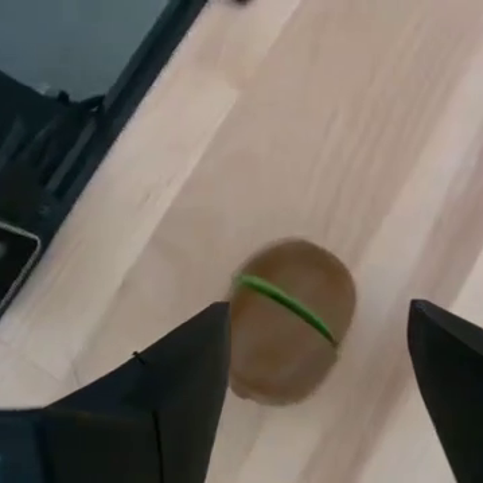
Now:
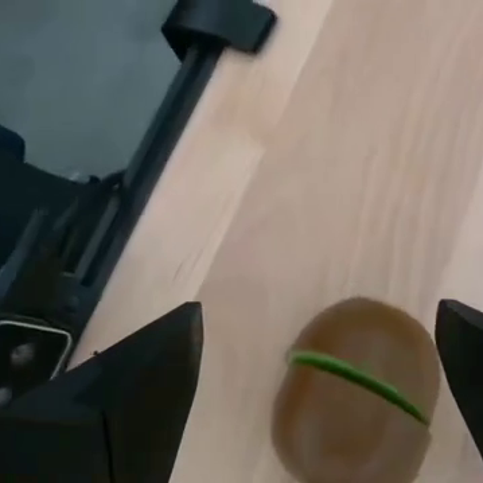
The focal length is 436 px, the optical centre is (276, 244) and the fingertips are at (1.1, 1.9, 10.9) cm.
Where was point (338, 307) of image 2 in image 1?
[281, 244]
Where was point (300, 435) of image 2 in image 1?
[236, 341]
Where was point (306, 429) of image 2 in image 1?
[240, 337]
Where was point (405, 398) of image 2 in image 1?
[323, 324]
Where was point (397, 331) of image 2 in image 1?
[327, 270]
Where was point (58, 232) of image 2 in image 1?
[38, 143]
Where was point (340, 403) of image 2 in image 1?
[271, 320]
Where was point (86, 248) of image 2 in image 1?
[62, 162]
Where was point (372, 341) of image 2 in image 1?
[305, 275]
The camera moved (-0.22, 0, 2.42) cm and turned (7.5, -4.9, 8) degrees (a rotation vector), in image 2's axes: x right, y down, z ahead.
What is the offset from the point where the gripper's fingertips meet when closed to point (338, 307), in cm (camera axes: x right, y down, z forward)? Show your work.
In image 1: (281, 244)
Lens distortion: small
With the camera's turn undone = (281, 244) rotated by (-7.5, 4.9, -8) degrees = (323, 298)
Parallax in x = 323 - 338 = -15 px
Pixels from centre = 323 - 276 = 47 px
Depth = (focal length * move right - pixels from centre * move ahead) / parallax = (436 * (-0.22) - 47 * 2.42) / (-15) = (-95.92 - 113.74) / (-15) = -209.66 / (-15) = 14.0 cm
Right of the camera = (x - centre x) * depth / focal length = (338 - 276) * 14.0 / 436 = 2.0 cm
Down from the camera = (y - centre y) * depth / focal length = (307 - 244) * 14.0 / 436 = 2.0 cm
Offset = (right, down, depth) - fingertips = (2.0, 2.0, 14.0) - (1.1, 1.9, 10.9) = (0.9, 0.1, 3.1) cm
Would closing now pinch that exact spot? no
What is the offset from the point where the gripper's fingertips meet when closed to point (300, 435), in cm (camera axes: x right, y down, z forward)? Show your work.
In image 1: (236, 341)
Lens distortion: small
With the camera's turn undone = (236, 341) rotated by (-7.5, 4.9, -8) degrees = (291, 405)
Parallax in y = 405 - 435 = -30 px
Pixels from centre = 405 - 244 = 161 px
Depth = (focal length * move down - pixels from centre * move ahead) / parallax = (436 * 0 - 161 * 2.42) / (-30) = (0 - 389.62) / (-30) = -389.62 / (-30) = 13.0 cm
Right of the camera = (x - centre x) * depth / focal length = (300 - 276) * 13.0 / 436 = 0.7 cm
Down from the camera = (y - centre y) * depth / focal length = (435 - 244) * 13.0 / 436 = 5.7 cm
Offset = (right, down, depth) - fingertips = (0.7, 5.7, 13.0) - (1.1, 1.9, 10.9) = (-0.4, 3.8, 2.1) cm
Would closing now pinch that exact spot? no
